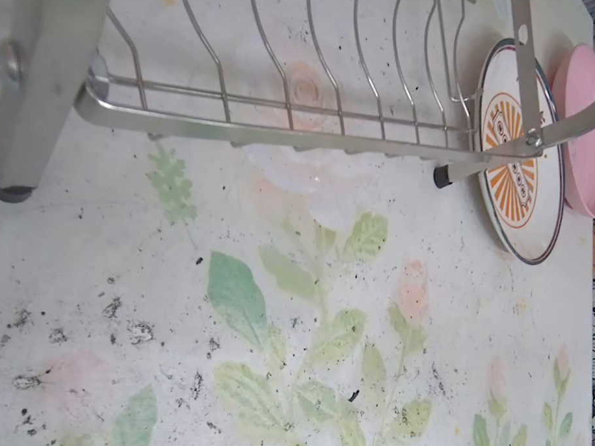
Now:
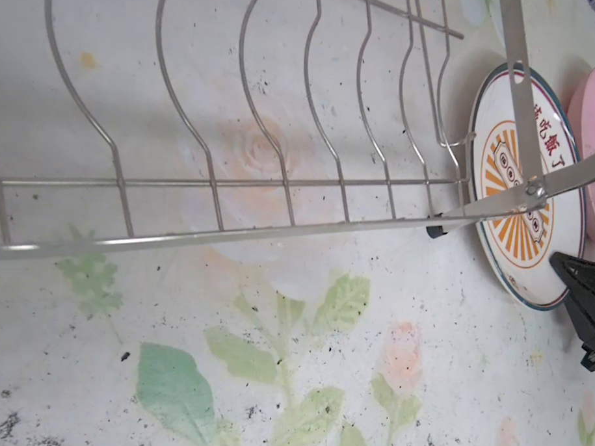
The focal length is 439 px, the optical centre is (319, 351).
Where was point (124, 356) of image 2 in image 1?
[198, 261]
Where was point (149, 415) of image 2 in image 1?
[217, 313]
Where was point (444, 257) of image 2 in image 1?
[448, 206]
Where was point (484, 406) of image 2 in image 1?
[477, 343]
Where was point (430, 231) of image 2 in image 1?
[437, 181]
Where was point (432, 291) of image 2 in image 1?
[438, 236]
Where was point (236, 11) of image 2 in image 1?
out of view
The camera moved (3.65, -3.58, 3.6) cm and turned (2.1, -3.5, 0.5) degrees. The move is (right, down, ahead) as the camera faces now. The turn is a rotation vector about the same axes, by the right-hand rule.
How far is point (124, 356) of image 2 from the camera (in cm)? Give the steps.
In image 1: (198, 261)
Lens distortion: small, but non-square pixels can throw off triangulation
Depth by eye: about 18.9 cm
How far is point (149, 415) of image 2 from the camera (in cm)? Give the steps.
In image 1: (217, 313)
Lens distortion: small
Without the rotation = (217, 313) rotated by (-2.1, 3.5, -0.5) degrees = (245, 330)
Parallax in x = 245 - 149 = 96 px
Pixels from centre = 245 - 319 = -74 px
Depth = (focal length * move right - pixels from centre * move ahead) / parallax = (439 * 3.65 - (-74) * 3.6) / 96 = (1602.35 - (-266.4)) / 96 = 1868.75 / 96 = 19.5 cm
